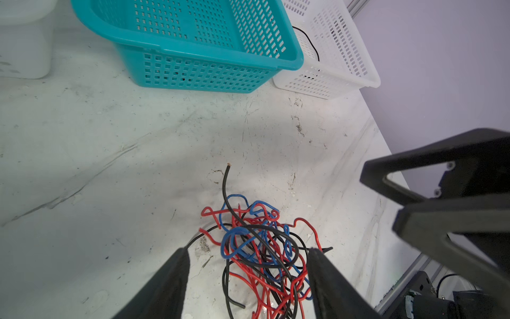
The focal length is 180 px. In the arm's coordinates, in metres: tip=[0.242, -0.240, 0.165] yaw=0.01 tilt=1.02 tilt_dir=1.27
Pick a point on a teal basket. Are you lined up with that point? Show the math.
Teal basket: at (169, 44)
Spot straight below the gripper: (192, 260)
Error right in the image ≈ -0.067 m
Error up in the image ≈ 0.172 m
Image right, in the arm's axes = (cos(yaw), sin(yaw)) = (cos(0.01), sin(0.01)) = (1.000, 0.010)
Image up, in the arm's axes = (-sin(yaw), cos(yaw)) = (-0.010, 1.000)
Move = error right × image right + error up × image up = -0.067 × (1.000, 0.010) + 0.172 × (-0.010, 1.000) = (-0.069, 0.171) m
Goal = tip + move = (0.242, -0.240) + (-0.069, 0.171) = (0.173, -0.069) m
Distance to move = √((-0.069)² + 0.171²) = 0.184 m
Lined up (within 0.02 m)? 0.184 ≥ 0.02, so no
